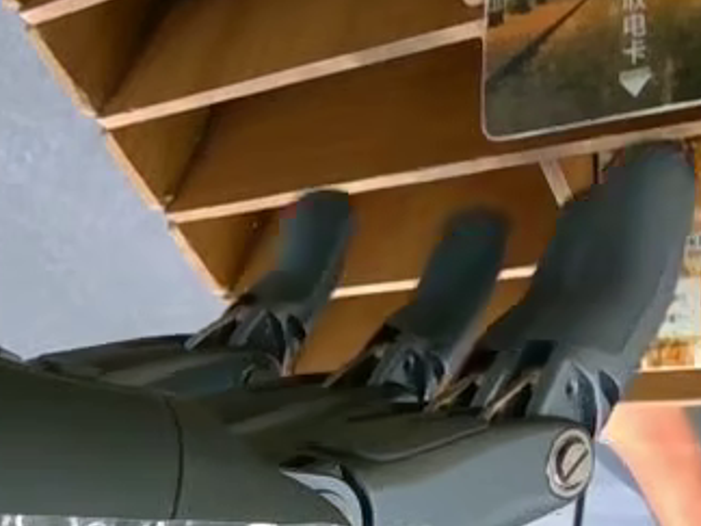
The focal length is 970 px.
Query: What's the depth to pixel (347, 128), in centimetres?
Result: about 20.7 cm
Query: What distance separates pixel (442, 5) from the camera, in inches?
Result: about 6.7 in
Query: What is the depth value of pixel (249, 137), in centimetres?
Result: about 22.4 cm
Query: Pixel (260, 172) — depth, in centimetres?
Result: about 21.7 cm
